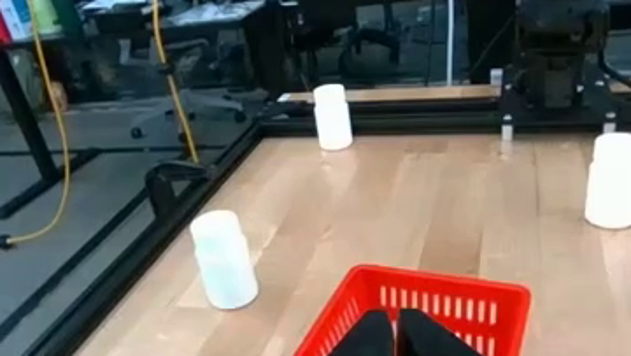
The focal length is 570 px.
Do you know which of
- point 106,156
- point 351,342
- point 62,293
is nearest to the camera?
point 351,342

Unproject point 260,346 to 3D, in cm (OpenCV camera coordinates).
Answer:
(-4.0, 12.3, 40.4)

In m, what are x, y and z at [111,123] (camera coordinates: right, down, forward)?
(-1.301, -0.338, 3.683)

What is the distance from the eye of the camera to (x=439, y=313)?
360 millimetres

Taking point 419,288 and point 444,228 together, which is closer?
point 419,288

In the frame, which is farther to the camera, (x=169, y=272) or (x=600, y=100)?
(x=600, y=100)

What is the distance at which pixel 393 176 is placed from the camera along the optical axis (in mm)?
619

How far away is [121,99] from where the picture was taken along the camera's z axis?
147.99 inches

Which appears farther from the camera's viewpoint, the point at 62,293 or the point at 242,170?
the point at 62,293

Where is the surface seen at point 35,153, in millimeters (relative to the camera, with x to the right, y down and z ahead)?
(-1500, -126, 3080)

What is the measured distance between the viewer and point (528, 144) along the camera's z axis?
64.4 centimetres

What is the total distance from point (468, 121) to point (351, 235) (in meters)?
0.26

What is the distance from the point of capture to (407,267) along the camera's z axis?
466 mm

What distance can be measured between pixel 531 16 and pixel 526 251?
27.5 cm

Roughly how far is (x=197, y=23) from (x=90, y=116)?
201.1 cm

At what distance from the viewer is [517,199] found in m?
0.54

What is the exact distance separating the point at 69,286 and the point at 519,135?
1.89 m

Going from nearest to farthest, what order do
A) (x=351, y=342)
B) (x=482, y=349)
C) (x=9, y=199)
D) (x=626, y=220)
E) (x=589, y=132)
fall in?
(x=351, y=342) < (x=482, y=349) < (x=626, y=220) < (x=589, y=132) < (x=9, y=199)

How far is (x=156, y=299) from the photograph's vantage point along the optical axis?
47.4 cm

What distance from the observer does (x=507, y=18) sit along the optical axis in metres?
1.01

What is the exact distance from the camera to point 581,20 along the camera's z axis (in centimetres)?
58.6

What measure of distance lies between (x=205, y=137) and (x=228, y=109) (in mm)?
297

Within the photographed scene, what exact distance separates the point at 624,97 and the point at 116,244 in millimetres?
2106
